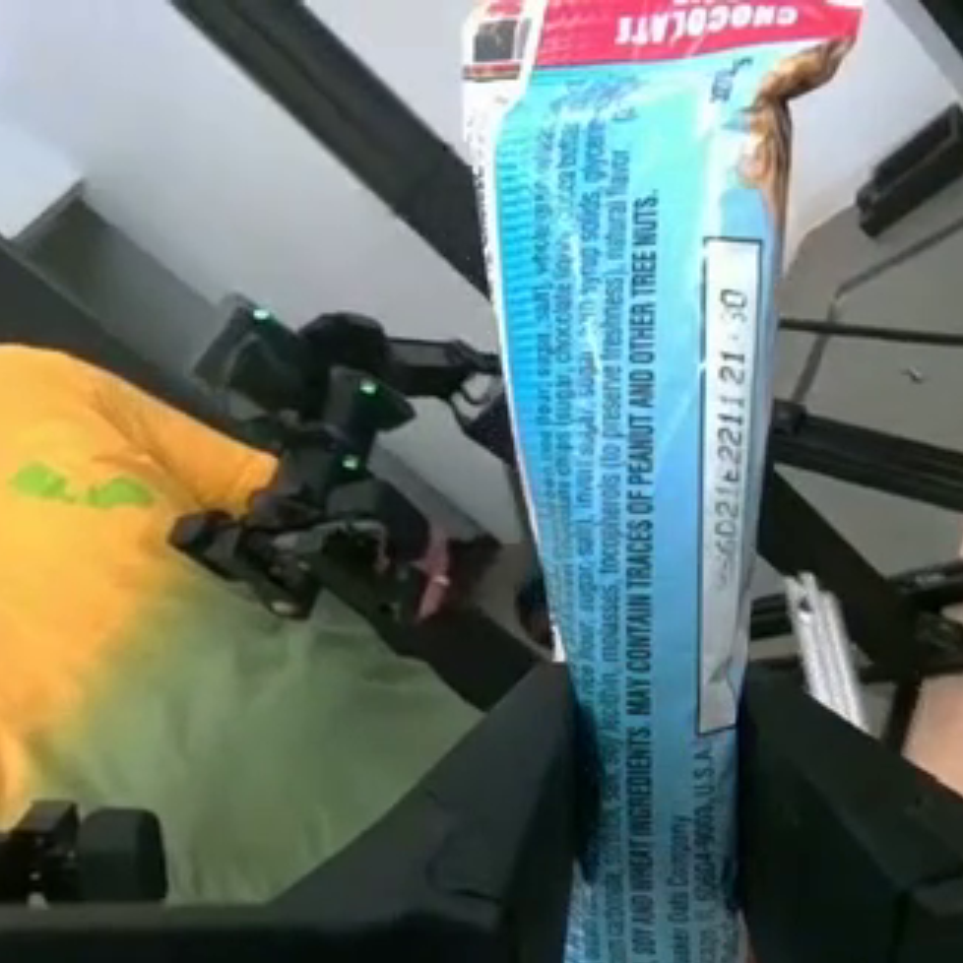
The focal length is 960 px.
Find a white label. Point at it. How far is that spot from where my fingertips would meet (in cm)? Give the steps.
Where the fingertips would meet: pixel (645, 695), depth ≈ 10.9 cm
White label: pixel (731, 255), depth ≈ 8.2 cm
Ahead = object depth − fingertip depth = 8.2 − 10.9 = -2.7 cm
Right of the fingertips ≈ 0.5 cm
Down from the fingertips ≈ -4.2 cm
Straight-line distance = √(ahead² + right² + down²) = √((-2.7)² + 0.5² + (-4.2)²) = 5.0 cm
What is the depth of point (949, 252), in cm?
275.5
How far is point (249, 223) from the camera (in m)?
2.991
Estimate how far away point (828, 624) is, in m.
0.545
